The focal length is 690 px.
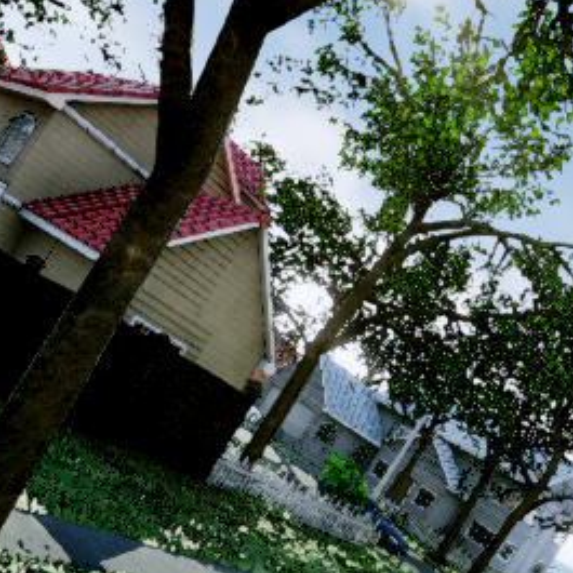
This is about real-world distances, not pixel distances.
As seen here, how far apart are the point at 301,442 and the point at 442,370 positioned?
85.9ft

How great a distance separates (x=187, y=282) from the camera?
61.4 ft

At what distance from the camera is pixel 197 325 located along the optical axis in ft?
63.3

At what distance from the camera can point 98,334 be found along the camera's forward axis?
539 centimetres

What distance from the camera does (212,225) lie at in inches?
730

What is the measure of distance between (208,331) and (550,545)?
40064 millimetres

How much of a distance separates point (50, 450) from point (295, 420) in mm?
37397

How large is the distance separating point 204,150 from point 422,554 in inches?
1197

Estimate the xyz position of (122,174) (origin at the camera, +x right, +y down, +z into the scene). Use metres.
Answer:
(-5.05, -3.24, 22.22)

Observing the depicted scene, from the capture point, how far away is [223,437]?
15644 millimetres

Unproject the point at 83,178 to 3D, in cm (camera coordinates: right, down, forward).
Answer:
(-604, -300, 2147)

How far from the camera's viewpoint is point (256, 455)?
18.3 m

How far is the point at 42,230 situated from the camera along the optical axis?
2020cm

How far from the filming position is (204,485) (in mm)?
15450

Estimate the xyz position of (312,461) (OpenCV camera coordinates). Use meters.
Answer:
(1.68, 11.31, 42.62)

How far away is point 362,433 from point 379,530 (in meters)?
24.8

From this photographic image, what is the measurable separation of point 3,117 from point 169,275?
28.4 feet

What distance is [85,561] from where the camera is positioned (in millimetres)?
7857
